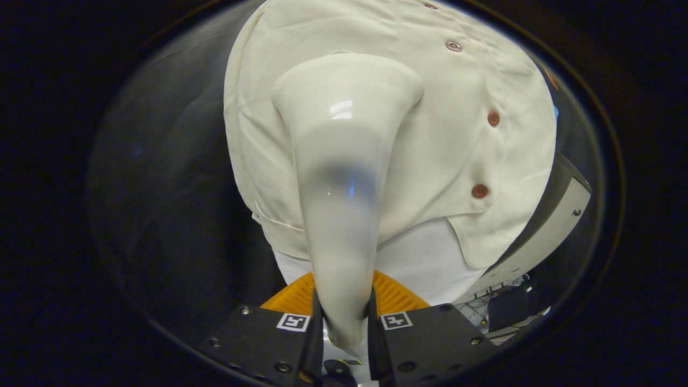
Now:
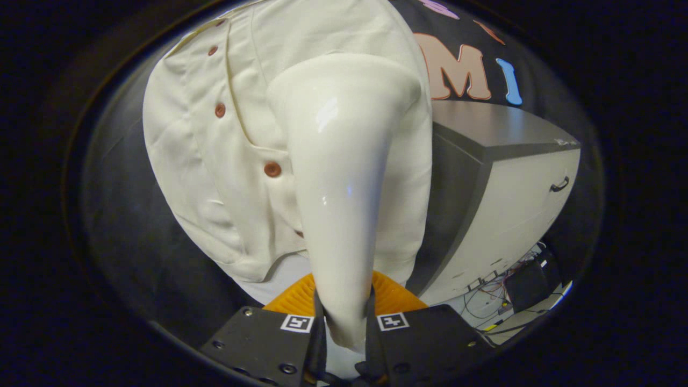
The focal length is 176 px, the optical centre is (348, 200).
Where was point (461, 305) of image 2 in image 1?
hidden
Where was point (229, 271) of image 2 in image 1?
[285, 241]
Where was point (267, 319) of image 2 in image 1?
on the gripper
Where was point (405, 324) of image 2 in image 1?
on the gripper
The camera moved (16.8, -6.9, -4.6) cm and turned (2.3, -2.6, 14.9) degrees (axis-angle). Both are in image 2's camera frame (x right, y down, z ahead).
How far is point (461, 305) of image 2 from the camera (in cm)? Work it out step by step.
In image 1: hidden, so can't triangulate
Depth by eye ≈ 72.7 cm
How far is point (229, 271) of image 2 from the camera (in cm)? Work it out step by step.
In image 1: (285, 241)
Lens distortion: too large to triangulate
Depth by eye ≈ 24.1 cm
